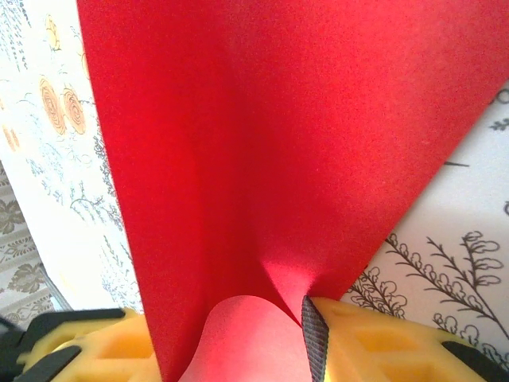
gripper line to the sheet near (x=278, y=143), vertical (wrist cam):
2.0 in up.
